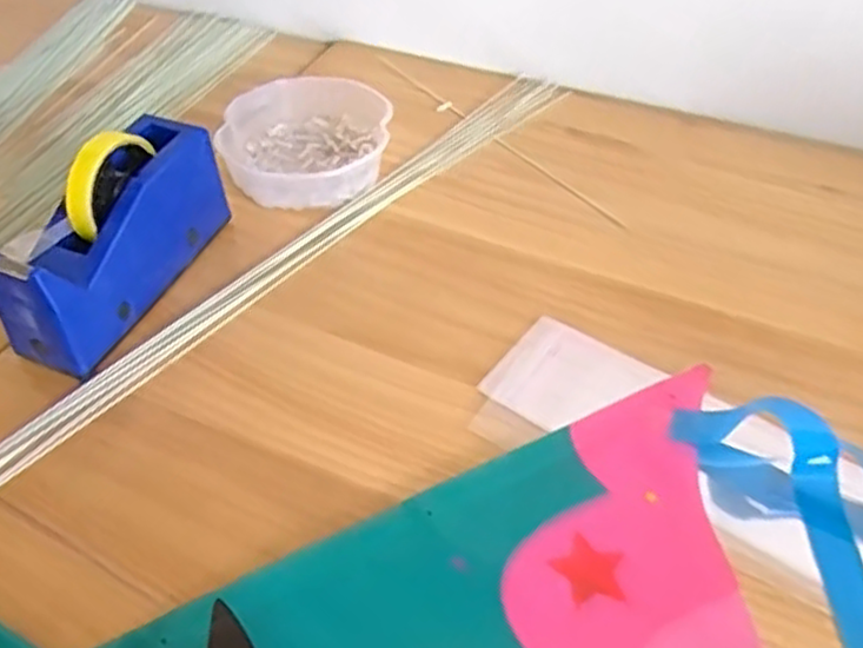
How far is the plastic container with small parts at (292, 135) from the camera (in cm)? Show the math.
Edges: (212, 142), (388, 142)
Real size ≈ 16.4 cm
Size in pixels = 388 − 212 = 176 px
Focal length ≈ 810 px
Depth = focal length × real size ÷ size in pixels = 810 × 16.4 ÷ 176 = 75.5 cm
